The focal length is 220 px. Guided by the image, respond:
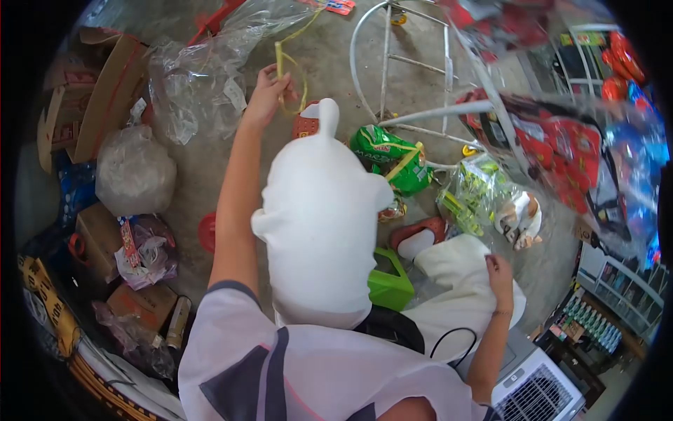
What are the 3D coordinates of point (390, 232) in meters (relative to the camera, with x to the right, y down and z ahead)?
(0.162, 0.063, 0.771)

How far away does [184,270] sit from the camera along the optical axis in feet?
2.201

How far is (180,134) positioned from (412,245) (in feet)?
2.586

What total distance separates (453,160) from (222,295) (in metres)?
0.807

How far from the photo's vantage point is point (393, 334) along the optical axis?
322 mm

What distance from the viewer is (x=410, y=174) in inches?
22.04

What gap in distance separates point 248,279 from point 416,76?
746 millimetres

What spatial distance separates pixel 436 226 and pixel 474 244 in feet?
0.529

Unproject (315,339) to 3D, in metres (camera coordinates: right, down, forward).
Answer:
(-0.030, 0.119, 0.180)

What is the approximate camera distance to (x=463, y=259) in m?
0.626

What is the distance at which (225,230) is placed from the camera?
28.8 cm

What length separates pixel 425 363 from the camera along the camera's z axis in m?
0.212

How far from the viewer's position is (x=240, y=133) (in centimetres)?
32.2

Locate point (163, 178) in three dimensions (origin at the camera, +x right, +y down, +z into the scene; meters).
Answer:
(-0.511, -0.103, 0.436)

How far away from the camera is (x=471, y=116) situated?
0.947ft

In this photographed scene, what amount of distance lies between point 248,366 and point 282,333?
0.049m

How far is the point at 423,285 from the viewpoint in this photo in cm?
79.1
